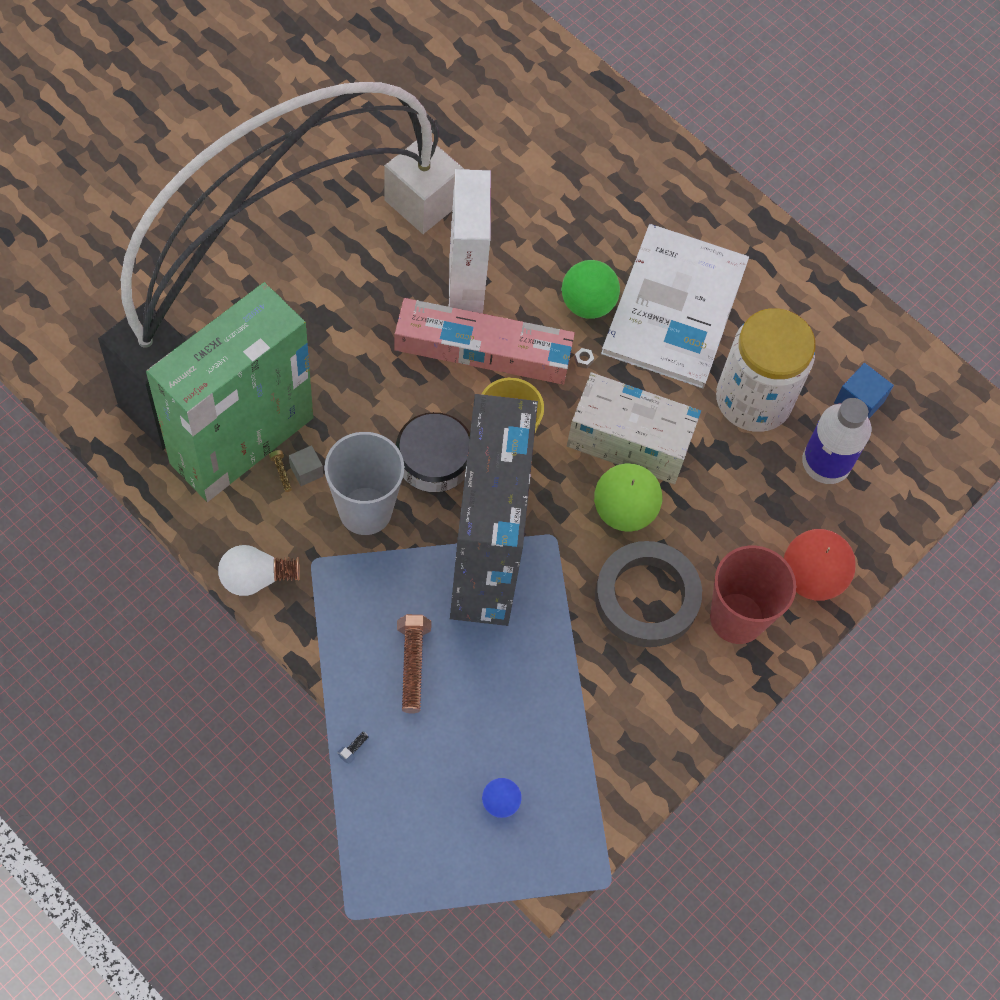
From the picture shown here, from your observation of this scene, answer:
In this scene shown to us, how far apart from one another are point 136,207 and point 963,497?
100.9 cm

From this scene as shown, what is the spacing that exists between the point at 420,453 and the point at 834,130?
1548 mm

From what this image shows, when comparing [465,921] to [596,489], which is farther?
[465,921]

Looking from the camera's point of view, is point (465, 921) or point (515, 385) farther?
point (465, 921)

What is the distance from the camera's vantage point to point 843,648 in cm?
274.1

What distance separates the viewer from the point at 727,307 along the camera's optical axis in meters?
2.030

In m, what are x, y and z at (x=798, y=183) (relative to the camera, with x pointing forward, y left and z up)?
(3.098, -0.528, 0.560)

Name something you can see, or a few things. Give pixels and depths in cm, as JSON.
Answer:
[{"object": "box", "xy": [493, 509], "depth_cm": 168.1}, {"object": "bolt", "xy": [412, 659], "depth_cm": 181.9}]

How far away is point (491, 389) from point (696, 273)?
1.050 feet

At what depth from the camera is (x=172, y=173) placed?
2076mm

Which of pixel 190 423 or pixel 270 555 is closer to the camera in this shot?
pixel 190 423

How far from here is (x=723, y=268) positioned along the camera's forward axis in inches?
80.78

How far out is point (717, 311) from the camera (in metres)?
2.027

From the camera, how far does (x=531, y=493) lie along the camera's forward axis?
1.933 meters

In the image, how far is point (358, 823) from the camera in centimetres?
176.8

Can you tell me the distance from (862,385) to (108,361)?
827 millimetres

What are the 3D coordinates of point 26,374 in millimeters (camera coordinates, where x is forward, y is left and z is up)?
(1955, 528, 140)

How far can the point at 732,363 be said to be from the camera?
74.87 inches
